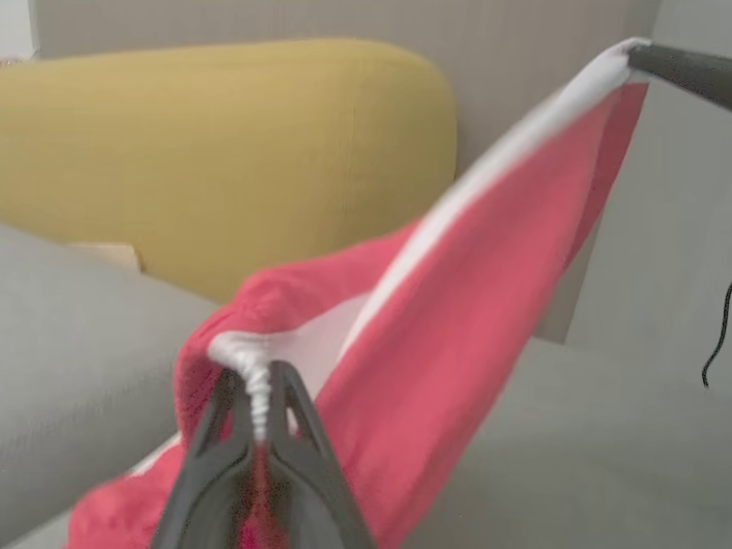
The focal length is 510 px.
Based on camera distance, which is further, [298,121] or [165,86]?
[165,86]

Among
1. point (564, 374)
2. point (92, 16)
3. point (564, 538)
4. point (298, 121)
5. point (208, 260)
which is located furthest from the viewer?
point (92, 16)

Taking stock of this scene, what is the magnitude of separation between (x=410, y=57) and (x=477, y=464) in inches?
22.16

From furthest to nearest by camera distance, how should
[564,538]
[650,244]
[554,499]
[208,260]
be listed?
[650,244]
[208,260]
[554,499]
[564,538]

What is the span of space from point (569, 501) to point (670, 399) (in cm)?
23.1

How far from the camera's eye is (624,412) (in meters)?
0.444

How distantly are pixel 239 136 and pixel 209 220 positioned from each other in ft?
0.421

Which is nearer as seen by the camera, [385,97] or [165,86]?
[385,97]

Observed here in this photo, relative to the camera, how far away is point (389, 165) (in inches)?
25.66

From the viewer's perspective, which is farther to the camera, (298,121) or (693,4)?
(693,4)

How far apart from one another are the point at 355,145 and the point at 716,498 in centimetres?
46.3

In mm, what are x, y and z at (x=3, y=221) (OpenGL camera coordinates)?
(-882, 143, -1109)

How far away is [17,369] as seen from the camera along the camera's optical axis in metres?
0.411

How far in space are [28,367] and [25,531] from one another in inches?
5.97

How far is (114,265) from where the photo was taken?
2.471 ft

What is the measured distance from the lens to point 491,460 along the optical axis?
1.132 feet

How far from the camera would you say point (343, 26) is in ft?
3.006

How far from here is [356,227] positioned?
0.645 m

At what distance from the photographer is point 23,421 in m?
0.366

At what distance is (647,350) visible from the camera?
1023mm

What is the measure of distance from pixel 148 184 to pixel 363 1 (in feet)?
1.519

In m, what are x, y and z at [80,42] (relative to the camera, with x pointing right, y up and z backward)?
(-0.778, 0.646, -1.324)

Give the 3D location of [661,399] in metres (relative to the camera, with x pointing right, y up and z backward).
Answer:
(0.255, -0.111, -0.488)
